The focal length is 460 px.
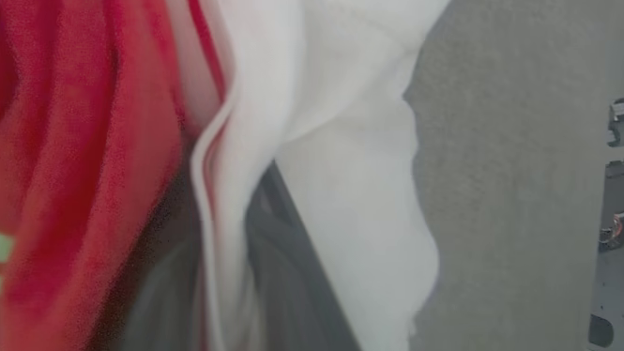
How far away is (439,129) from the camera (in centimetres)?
15.1

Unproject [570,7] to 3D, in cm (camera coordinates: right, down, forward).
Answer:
(10.3, -6.7, 18.9)

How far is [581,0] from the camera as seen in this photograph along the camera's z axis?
0.192 metres

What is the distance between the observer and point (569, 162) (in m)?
0.178

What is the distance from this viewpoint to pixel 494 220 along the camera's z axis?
6.23 inches

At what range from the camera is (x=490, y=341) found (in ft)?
0.503

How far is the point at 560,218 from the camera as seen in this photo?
173mm

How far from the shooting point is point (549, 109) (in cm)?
17.6

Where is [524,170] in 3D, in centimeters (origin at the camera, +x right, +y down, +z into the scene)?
(7.1, -0.2, 16.7)

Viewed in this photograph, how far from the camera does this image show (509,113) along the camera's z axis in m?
0.167

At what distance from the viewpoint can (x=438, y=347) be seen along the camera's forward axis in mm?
144

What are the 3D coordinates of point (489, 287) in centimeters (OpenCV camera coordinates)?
(5.4, 3.4, 15.4)
